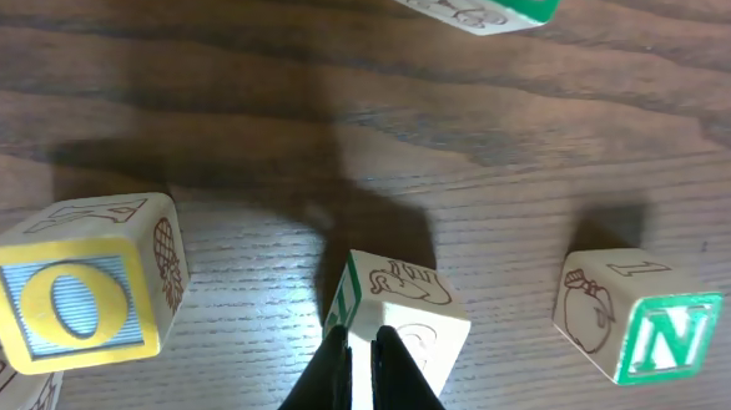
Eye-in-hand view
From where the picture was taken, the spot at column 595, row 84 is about 121mm away.
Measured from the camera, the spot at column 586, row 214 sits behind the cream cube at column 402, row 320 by 36mm.
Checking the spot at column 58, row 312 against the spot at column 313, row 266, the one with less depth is the spot at column 58, row 312.
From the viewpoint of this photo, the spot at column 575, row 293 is 133mm away.
